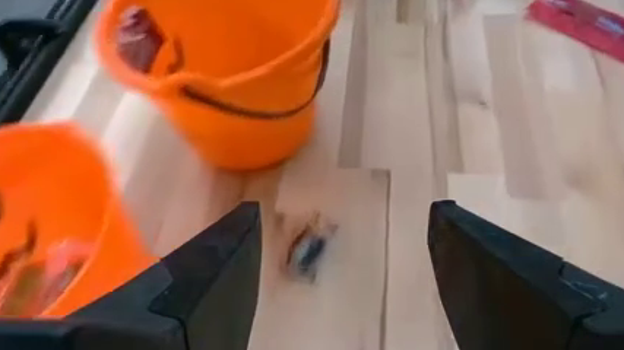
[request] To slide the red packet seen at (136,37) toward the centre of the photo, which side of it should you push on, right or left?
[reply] left
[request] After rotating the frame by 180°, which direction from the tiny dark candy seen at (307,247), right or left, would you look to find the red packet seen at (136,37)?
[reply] right
